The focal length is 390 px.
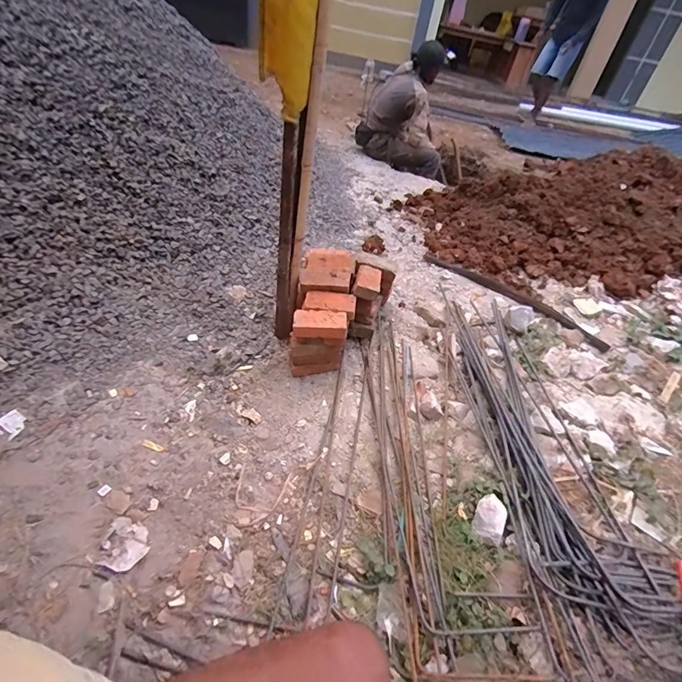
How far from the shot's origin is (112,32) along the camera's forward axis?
5.563 feet

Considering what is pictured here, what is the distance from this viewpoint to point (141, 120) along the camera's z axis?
1.64m

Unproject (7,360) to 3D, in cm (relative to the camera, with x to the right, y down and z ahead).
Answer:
(-96.2, 5.6, 113.9)

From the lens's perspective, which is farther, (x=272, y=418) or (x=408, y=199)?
(x=408, y=199)

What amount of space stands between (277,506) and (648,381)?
1.31 meters

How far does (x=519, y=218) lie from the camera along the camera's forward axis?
206.3 cm

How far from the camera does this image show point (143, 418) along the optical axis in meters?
1.08

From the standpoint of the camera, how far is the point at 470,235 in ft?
6.71

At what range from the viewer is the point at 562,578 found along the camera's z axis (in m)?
0.85

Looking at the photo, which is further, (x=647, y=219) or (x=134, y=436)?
(x=647, y=219)

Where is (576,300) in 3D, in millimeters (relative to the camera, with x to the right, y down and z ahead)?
(1025, -175, 1717)

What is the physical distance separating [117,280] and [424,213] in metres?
1.57

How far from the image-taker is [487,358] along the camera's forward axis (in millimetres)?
1361

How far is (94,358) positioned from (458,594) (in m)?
1.17

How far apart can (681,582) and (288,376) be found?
1.07 metres

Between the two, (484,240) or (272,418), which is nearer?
(272,418)

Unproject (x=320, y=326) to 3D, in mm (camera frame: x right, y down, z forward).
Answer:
(-57, -42, 1133)

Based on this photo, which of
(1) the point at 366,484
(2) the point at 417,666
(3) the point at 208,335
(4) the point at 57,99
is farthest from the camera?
(4) the point at 57,99

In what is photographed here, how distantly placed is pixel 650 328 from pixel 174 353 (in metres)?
1.81

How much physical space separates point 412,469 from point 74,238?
1.42m

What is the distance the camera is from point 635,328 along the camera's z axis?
1581mm

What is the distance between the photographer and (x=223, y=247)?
1.65 m

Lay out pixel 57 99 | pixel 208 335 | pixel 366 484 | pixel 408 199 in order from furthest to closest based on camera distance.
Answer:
pixel 408 199
pixel 57 99
pixel 208 335
pixel 366 484
